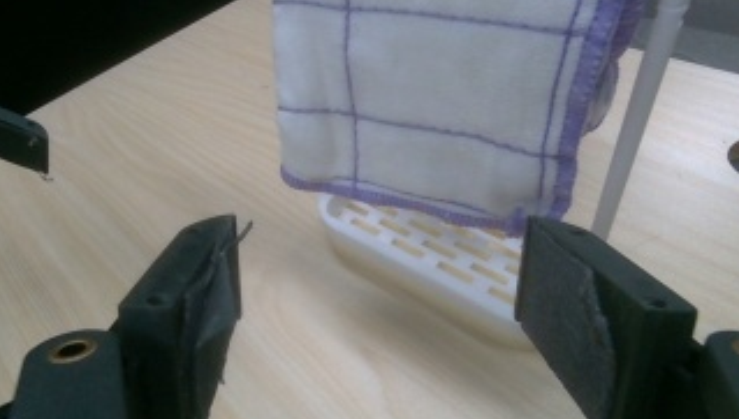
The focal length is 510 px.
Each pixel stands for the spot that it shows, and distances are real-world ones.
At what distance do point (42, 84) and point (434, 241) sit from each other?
99.0 cm

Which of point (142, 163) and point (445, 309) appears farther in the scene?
point (142, 163)

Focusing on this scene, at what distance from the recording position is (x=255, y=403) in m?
0.25

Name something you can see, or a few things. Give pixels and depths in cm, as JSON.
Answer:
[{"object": "white rack", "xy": [445, 253], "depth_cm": 29.1}]

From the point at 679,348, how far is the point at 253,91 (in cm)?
43.3

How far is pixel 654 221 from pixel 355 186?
0.19 meters

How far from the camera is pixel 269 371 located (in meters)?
0.27

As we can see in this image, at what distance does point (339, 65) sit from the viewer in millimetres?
201

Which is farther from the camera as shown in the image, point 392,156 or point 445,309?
point 445,309

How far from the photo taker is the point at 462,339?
10.51 inches

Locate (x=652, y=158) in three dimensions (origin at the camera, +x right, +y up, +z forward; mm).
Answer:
(183, 33, 340)

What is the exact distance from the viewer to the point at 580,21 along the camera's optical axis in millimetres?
146

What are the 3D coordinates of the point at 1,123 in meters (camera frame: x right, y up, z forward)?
(-0.168, 0.039, 0.217)

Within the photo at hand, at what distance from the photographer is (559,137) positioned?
0.17 metres

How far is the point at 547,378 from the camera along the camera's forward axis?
9.76 inches

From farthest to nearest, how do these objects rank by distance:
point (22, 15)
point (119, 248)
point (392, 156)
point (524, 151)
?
point (22, 15), point (119, 248), point (392, 156), point (524, 151)

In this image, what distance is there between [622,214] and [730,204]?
60 millimetres

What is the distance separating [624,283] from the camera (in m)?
0.07
